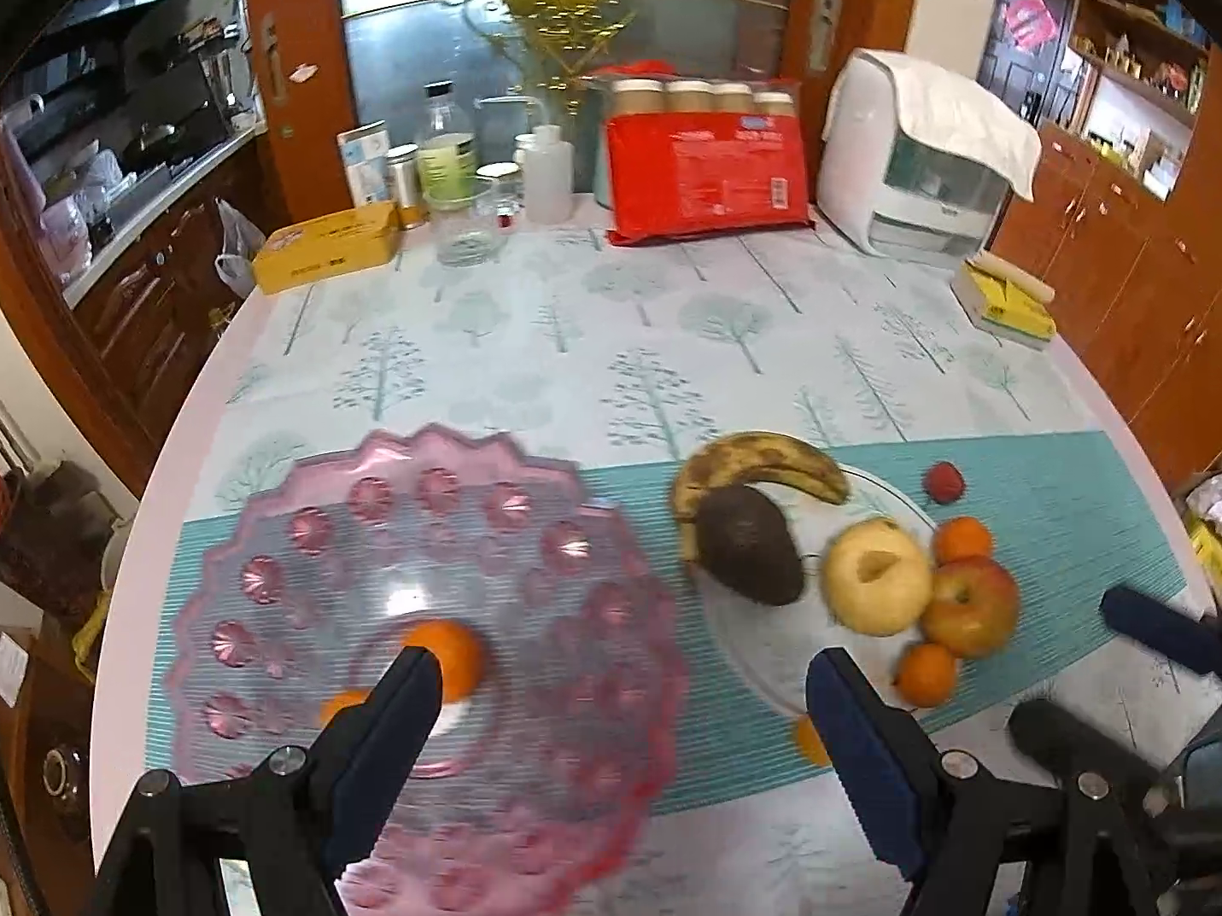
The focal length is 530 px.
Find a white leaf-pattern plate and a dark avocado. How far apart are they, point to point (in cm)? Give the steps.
White leaf-pattern plate: pixel (770, 646), depth ~ 30.2 cm
Dark avocado: pixel (746, 546), depth ~ 28.8 cm
Offset across the image ~ 6.5 cm
Depth offset = 30.2 - 28.8 = 1.4 cm
Straight-line distance = sqrt(offset across the image**2 + depth offset**2) = sqrt(6.5**2 + 1.4**2) = 6.6 cm
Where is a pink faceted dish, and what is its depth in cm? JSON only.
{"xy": [533, 785], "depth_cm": 23.3}
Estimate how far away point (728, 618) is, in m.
0.311
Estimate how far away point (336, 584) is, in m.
0.287
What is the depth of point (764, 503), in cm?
30.0
